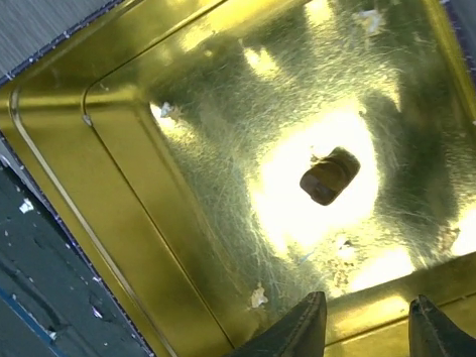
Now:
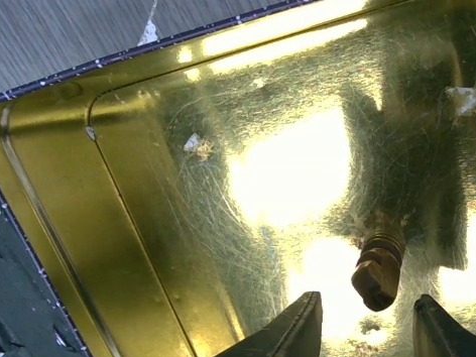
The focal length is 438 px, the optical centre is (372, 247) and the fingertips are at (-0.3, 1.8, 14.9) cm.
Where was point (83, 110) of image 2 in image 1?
[80, 100]
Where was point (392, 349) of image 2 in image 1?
[365, 261]
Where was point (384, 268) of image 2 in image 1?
[325, 171]
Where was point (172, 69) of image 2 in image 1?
[144, 48]
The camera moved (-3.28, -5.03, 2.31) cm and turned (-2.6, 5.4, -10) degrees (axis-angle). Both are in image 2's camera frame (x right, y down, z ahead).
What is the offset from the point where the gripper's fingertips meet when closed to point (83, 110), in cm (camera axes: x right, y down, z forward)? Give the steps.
Match in image 1: (80, 100)
Lens distortion: small
With the camera's turn undone = (80, 100) rotated by (2.6, -5.4, 10) degrees = (45, 9)
Parallax in y = 9 − 110 = -101 px
Pixels from centre = 9 − 247 = -238 px
Depth = (focal length × move down − pixels from centre × move ahead) ÷ parallax = (438 × (-5.03) − (-238) × 2.31) ÷ (-101) = (-2203.14 − (-549.78)) ÷ (-101) = -1653.36 ÷ (-101) = 16.4 cm
Right of the camera ≈ -11.0 cm
Down from the camera ≈ -5.2 cm
From the fingertips = (right, down, depth) − fingertips = (-11.0, -5.2, 16.4) − (-0.3, 1.8, 14.9) = (-10.7, -7.0, 1.5) cm
Between the fingers? no
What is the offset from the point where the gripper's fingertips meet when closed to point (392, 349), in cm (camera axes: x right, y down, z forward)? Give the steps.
Match in image 1: (365, 261)
Lens distortion: small
With the camera's turn undone = (365, 261) rotated by (2.6, -5.4, 10) degrees = (323, 236)
Parallax in y = 236 − 349 = -113 px
Pixels from centre = 236 − 247 = -11 px
Depth = (focal length × move down − pixels from centre × move ahead) ÷ parallax = (438 × (-5.03) − (-11) × 2.31) ÷ (-113) = (-2203.14 − (-25.41)) ÷ (-113) = -2177.73 ÷ (-113) = 19.3 cm
Right of the camera = (x − centre x) × depth ÷ focal length = (392 − 372) × 19.3 ÷ 438 = 0.9 cm
Down from the camera = (y − centre y) × depth ÷ focal length = (349 − 247) × 19.3 ÷ 438 = 4.5 cm
From the fingertips = (right, down, depth) − fingertips = (0.9, 4.5, 19.3) − (-0.3, 1.8, 14.9) = (1.2, 2.7, 4.4) cm
Between the fingers? no
